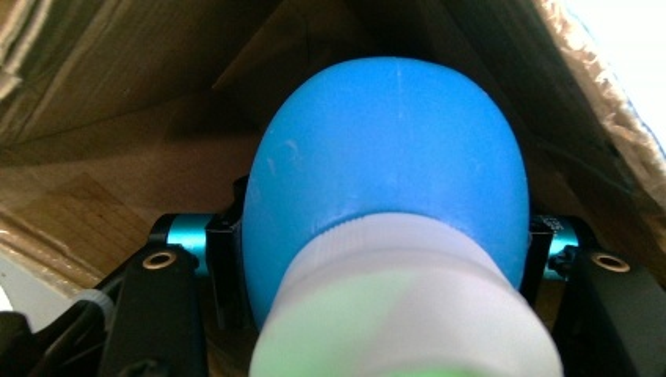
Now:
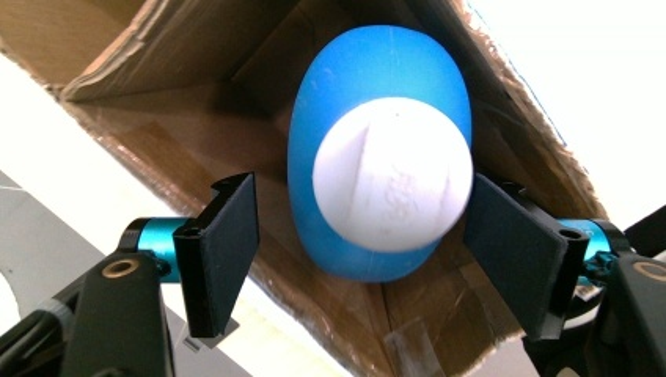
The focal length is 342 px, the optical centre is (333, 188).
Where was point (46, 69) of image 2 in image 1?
out of view
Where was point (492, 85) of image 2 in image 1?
[585, 131]
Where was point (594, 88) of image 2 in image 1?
[638, 90]
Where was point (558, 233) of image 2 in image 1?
on the gripper
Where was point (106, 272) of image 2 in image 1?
on the gripper
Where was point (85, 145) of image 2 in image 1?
hidden
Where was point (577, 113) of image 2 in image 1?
hidden
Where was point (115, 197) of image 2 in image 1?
hidden
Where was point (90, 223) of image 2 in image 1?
hidden
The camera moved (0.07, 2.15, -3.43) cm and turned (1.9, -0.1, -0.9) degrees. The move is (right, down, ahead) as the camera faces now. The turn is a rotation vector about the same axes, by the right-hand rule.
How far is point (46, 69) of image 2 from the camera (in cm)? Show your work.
Match in image 1: out of view, so can't triangulate
Depth by eye ≈ 9.6 cm
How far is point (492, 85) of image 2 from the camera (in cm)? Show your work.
Match in image 1: (585, 131)
Lens distortion: small
Without the rotation = (585, 131) rotated by (-1.9, 0.1, 0.9) degrees = (585, 146)
Disparity in x = 585 - 492 = 93 px
Pixels from centre = 585 - 333 = 252 px
Depth = (focal length · move right - pixels from centre · move ahead) / disparity = (342 · 0.07 - 252 · (-3.43)) / 93 = (23.94 - (-864.36)) / 93 = 888.3 / 93 = 9.6 cm
